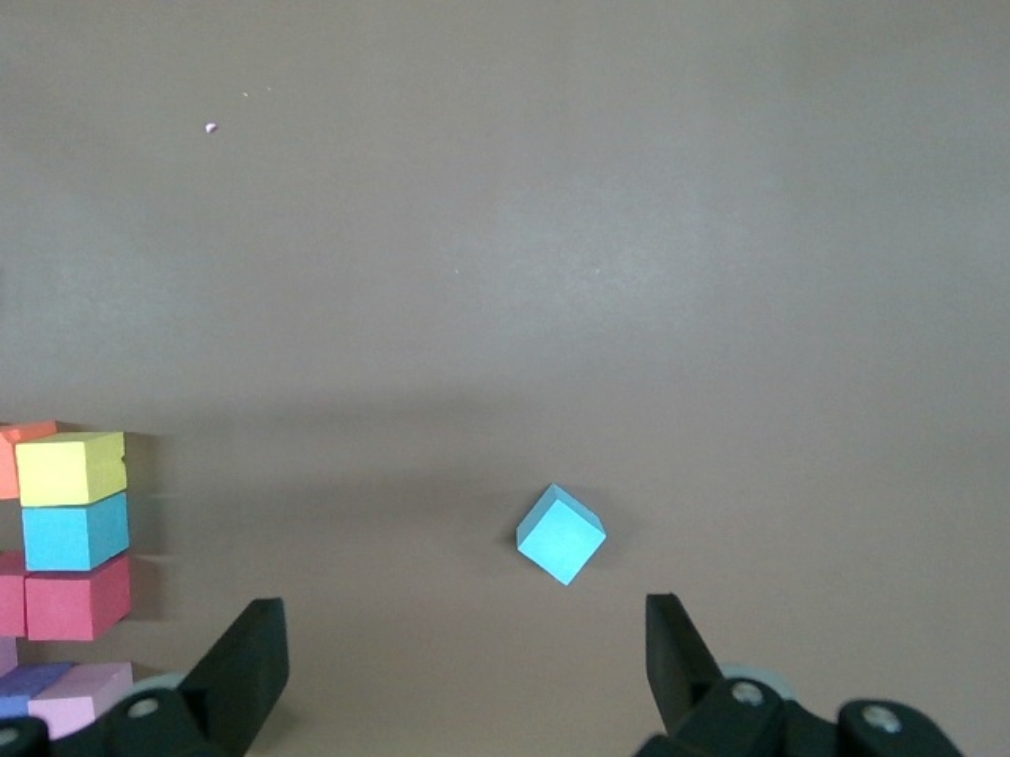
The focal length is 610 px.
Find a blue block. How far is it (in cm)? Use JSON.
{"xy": [79, 536], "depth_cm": 55.3}
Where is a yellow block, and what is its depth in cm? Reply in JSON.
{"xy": [74, 466], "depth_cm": 54.9}
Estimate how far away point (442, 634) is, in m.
0.631
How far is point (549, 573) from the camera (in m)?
0.624
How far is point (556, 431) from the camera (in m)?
0.611
